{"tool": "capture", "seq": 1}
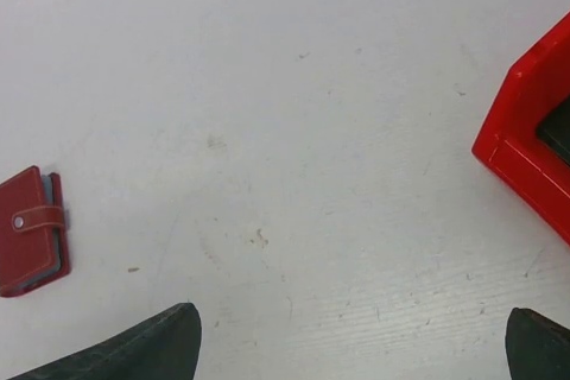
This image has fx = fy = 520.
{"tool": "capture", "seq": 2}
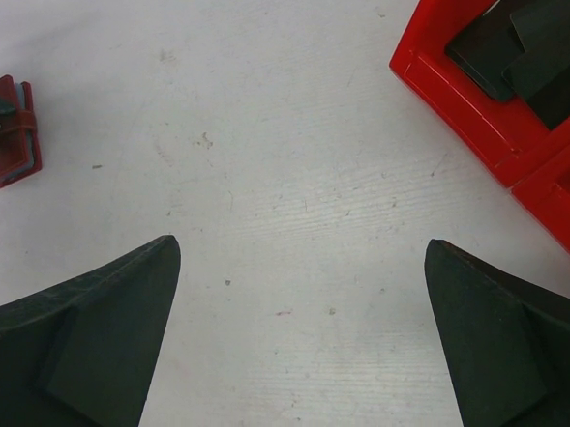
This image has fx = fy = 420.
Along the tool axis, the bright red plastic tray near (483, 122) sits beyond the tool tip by 12 centimeters.
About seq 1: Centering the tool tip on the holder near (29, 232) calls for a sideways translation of 30 centimeters left.
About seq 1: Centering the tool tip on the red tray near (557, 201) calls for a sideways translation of 11 centimeters right.
